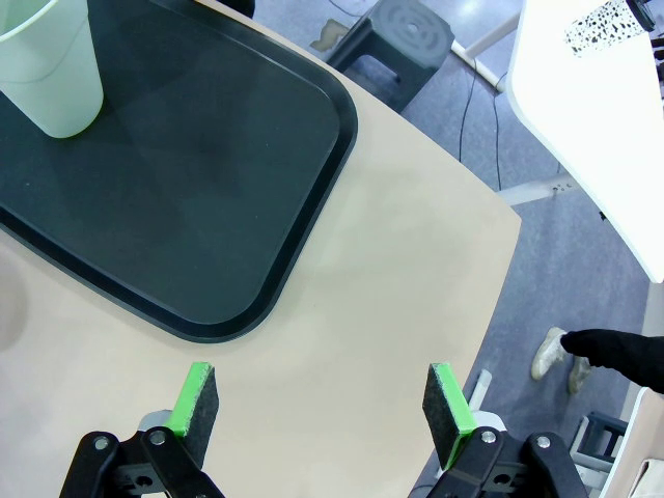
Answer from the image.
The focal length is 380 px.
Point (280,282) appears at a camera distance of 295 mm.
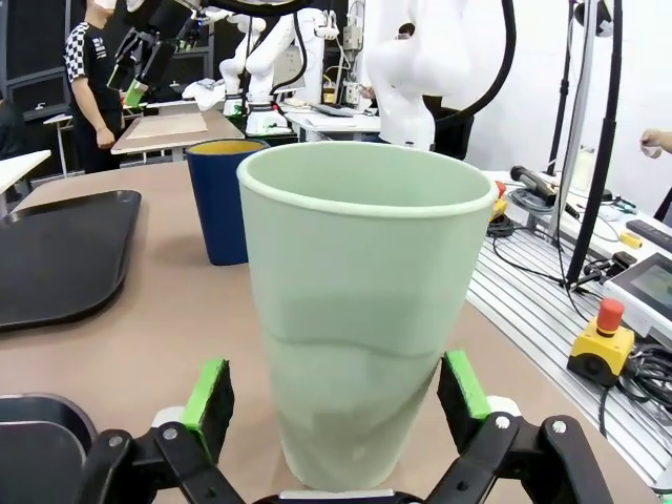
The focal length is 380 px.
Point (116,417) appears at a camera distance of 201 mm.
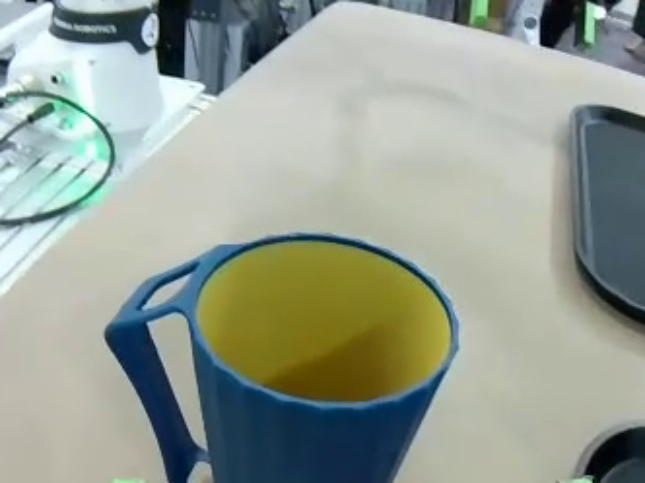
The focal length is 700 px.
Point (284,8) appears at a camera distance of 2378 mm.
